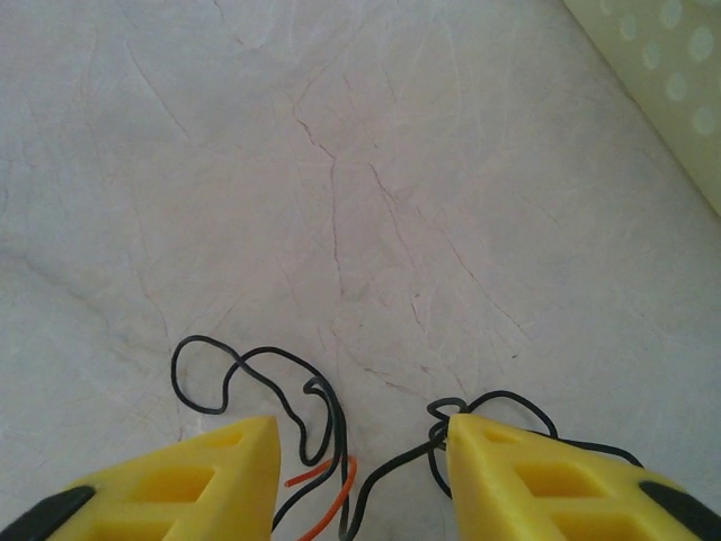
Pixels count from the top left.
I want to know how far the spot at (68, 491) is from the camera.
0.065 m
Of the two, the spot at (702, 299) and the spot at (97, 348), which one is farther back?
The spot at (97, 348)
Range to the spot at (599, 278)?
0.141 m
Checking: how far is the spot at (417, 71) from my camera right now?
0.189 m
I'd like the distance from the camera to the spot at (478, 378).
0.137 m
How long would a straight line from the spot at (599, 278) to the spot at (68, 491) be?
0.146 m
